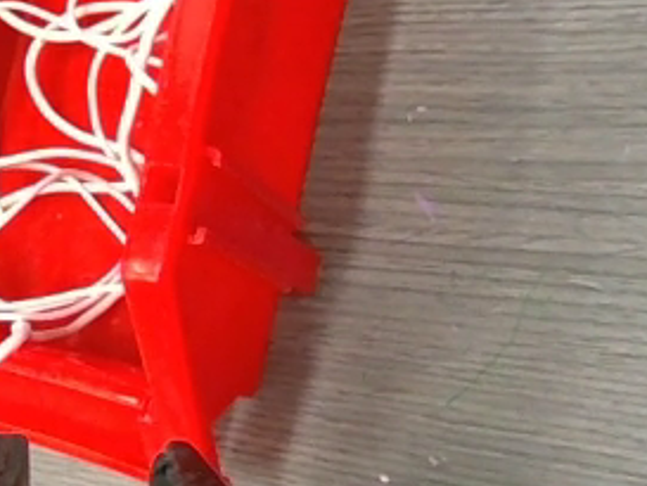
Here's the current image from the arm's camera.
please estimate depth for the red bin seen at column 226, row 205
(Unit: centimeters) Depth: 20.1 centimeters.
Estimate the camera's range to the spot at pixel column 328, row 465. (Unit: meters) It's roughly 0.240 meters from the lens.
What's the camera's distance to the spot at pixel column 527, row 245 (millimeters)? Estimated at 238 millimeters.
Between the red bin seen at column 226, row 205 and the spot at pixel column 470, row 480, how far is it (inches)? Just about 3.2 inches.
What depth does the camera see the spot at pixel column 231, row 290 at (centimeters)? 21.8 centimeters.
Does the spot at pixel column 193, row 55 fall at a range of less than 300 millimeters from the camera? yes
